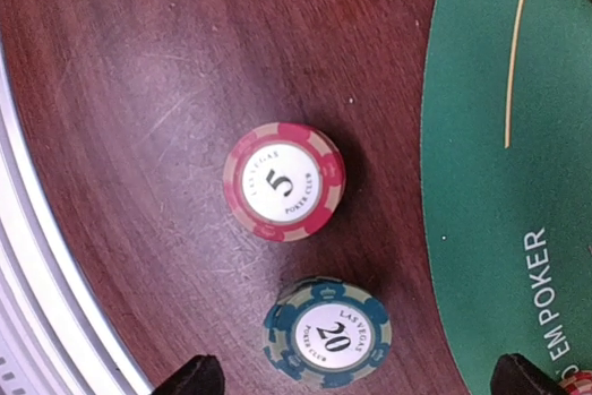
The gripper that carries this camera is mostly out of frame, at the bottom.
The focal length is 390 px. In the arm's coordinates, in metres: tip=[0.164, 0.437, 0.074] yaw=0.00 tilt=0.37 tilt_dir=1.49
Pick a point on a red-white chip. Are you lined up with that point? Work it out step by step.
Red-white chip: pixel (284, 174)
Spot straight below the gripper: (355, 335)
Error right in the picture ~ -0.022 m
Error up in the picture ~ 0.055 m
Picture right, in the arm's axes = (cos(yaw), sin(yaw)) = (cos(0.00), sin(0.00)) = (1.000, 0.000)
Picture up, in the arm's axes = (-sin(yaw), cos(yaw)) = (0.000, 1.000)
Move = error right * picture right + error up * picture up = -0.022 * (1.000, 0.000) + 0.055 * (0.000, 1.000) = (-0.022, 0.055) m
New position = tip + move = (0.164, 0.437) + (-0.022, 0.055) = (0.142, 0.492) m
Distance to move = sqrt((-0.022)**2 + 0.055**2) = 0.059 m
Lined up (within 0.02 m)? 0.059 >= 0.02, so no
